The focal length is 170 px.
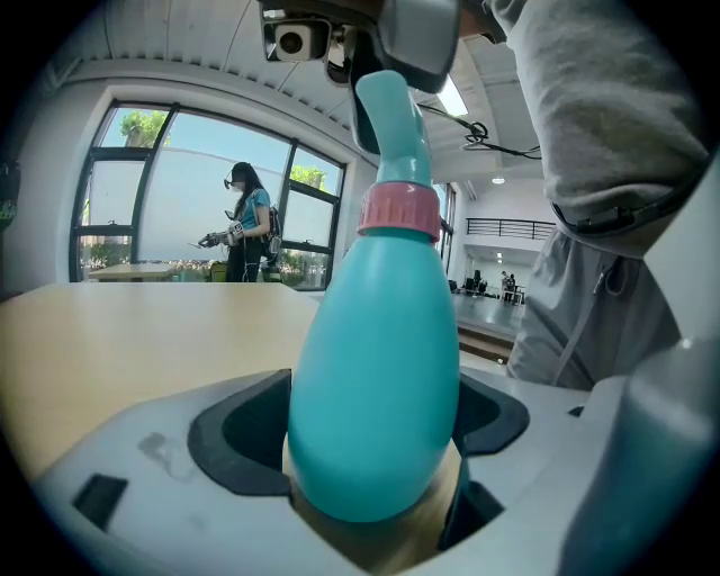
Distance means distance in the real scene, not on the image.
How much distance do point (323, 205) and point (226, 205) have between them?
4.375 ft

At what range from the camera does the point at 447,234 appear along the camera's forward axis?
6.202m

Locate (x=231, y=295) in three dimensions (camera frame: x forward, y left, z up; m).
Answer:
(0.442, 0.396, -0.026)

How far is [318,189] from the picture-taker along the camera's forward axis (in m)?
2.277

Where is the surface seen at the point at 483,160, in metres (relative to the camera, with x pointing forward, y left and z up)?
(1.881, -1.821, 1.905)

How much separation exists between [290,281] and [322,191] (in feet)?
4.646

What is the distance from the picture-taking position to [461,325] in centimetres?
226.6

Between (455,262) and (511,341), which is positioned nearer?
(511,341)

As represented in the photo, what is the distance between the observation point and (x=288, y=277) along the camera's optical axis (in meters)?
2.305

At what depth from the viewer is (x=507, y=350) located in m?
1.668

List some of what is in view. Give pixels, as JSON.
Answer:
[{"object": "teal spray bottle", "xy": [376, 371]}, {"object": "pink collar", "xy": [401, 210]}]

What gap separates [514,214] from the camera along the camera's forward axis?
534.8cm

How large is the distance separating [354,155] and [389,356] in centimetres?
301.6

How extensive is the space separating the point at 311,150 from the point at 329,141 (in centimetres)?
32.0

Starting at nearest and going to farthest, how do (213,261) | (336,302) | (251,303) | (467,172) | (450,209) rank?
(336,302)
(251,303)
(213,261)
(467,172)
(450,209)

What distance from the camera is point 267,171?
5.827ft

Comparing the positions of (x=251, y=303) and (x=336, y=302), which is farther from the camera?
(x=251, y=303)

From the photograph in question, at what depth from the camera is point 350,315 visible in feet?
0.187
